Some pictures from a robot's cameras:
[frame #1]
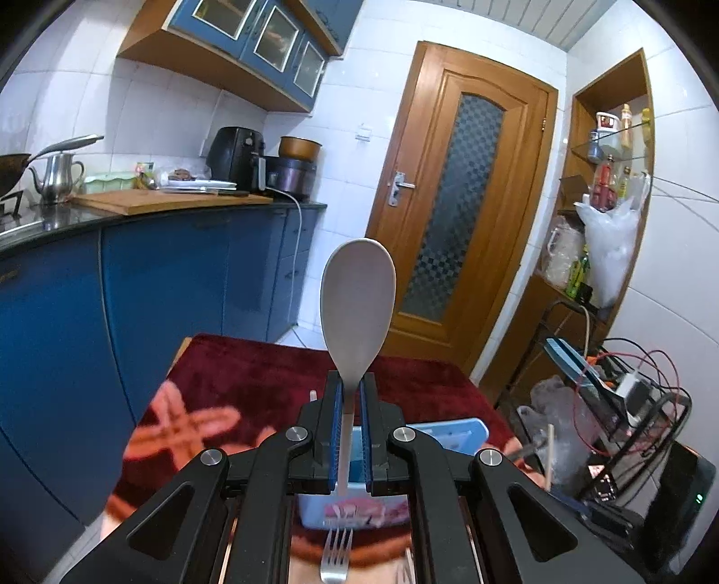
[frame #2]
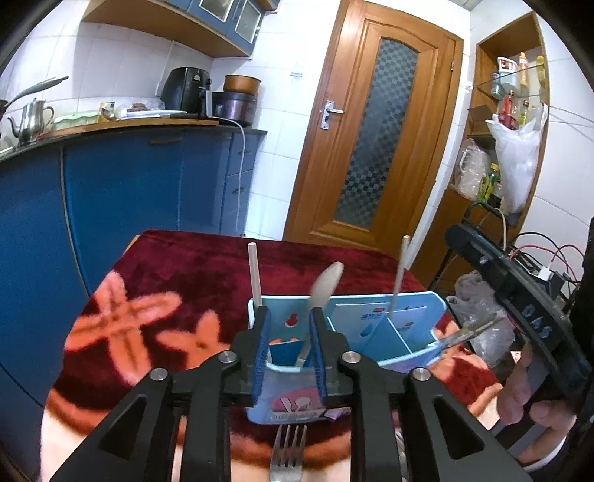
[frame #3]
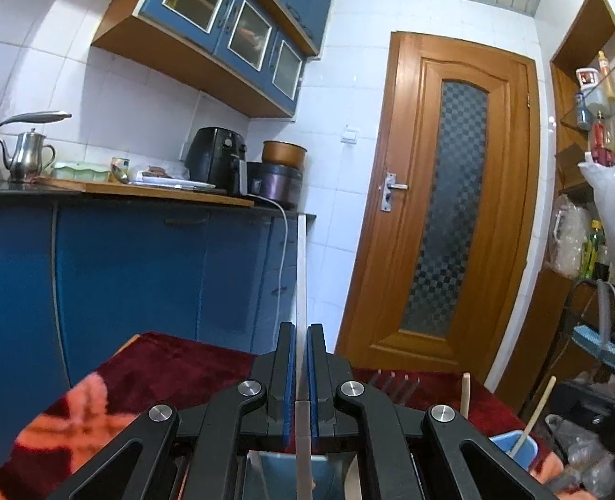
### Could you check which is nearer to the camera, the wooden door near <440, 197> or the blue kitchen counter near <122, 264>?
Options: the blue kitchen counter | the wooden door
the blue kitchen counter

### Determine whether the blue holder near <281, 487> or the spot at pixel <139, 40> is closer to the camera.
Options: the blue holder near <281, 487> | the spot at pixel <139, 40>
the blue holder near <281, 487>

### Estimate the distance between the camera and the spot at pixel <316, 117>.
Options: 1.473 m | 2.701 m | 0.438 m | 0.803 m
1.473 m

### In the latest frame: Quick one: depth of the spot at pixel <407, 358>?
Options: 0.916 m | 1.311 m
1.311 m

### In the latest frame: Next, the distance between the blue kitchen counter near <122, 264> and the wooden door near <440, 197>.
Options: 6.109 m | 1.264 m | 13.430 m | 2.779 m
1.264 m

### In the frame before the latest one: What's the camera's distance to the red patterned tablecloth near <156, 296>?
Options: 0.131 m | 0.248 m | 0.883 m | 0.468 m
0.248 m

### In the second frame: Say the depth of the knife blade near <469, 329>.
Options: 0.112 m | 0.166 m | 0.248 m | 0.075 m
0.166 m

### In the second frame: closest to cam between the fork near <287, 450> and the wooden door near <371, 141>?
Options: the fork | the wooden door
the fork

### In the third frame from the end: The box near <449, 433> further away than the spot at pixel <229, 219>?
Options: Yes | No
No

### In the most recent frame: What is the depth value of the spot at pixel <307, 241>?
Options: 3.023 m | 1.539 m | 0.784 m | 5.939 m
1.539 m

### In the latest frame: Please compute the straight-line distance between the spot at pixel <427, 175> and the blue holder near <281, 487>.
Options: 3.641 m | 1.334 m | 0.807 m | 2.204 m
1.334 m

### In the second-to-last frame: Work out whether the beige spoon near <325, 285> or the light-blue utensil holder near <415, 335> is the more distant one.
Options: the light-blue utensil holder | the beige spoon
the light-blue utensil holder

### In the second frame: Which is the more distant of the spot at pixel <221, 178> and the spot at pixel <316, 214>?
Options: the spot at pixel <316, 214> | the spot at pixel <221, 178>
the spot at pixel <316, 214>

